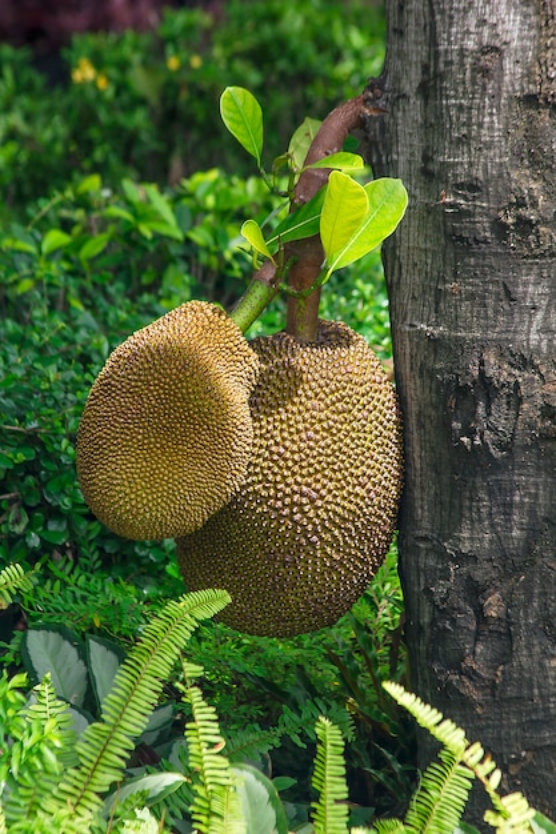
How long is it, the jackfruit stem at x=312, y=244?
0.30 m
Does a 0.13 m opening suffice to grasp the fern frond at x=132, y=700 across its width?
yes
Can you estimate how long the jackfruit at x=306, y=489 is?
0.40 m
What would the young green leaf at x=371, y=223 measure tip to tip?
0.14 m
